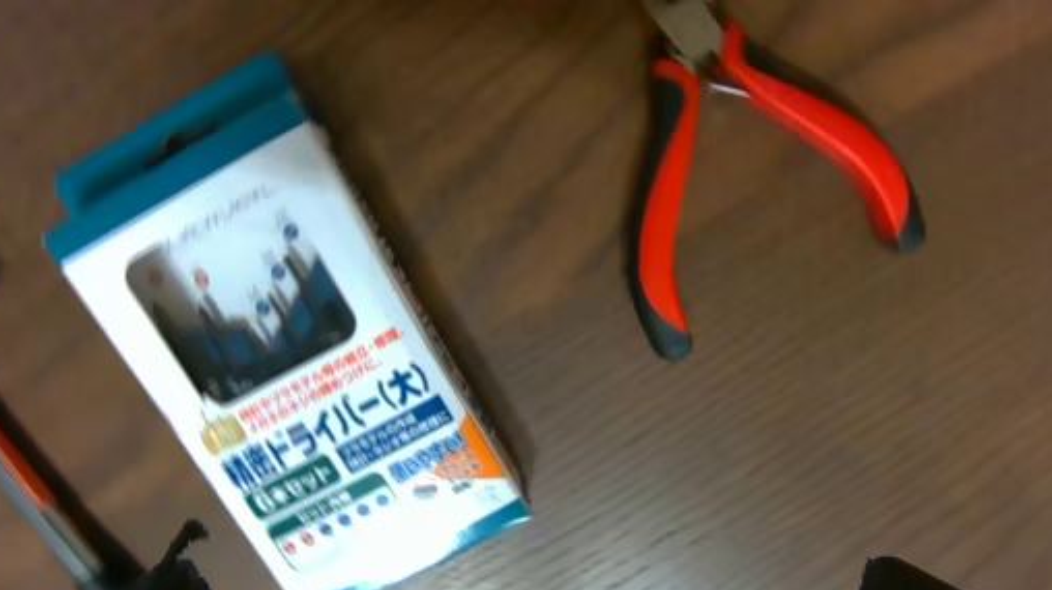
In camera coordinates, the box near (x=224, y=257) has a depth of 18.4 centimeters.
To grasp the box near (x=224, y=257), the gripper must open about 7.6 centimeters.
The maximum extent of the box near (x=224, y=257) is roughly 14.7 centimeters.
